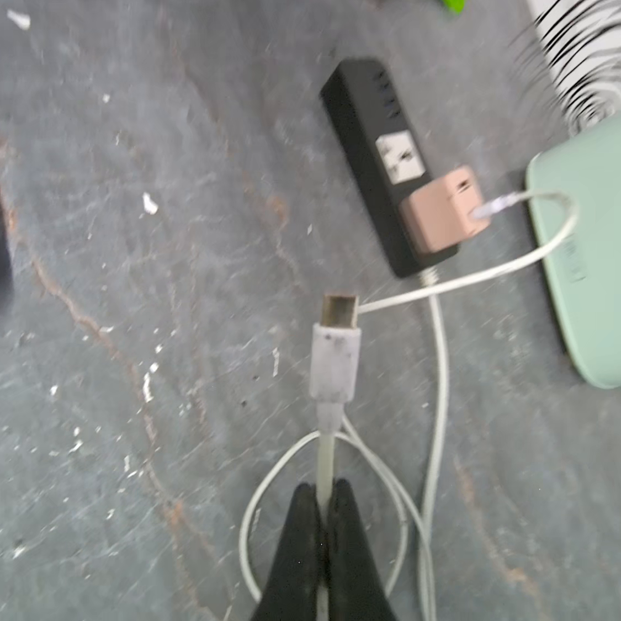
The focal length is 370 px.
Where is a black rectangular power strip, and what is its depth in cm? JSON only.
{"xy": [358, 93], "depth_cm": 27.4}
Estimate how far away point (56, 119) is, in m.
0.205
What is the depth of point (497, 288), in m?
0.345
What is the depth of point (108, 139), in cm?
21.6
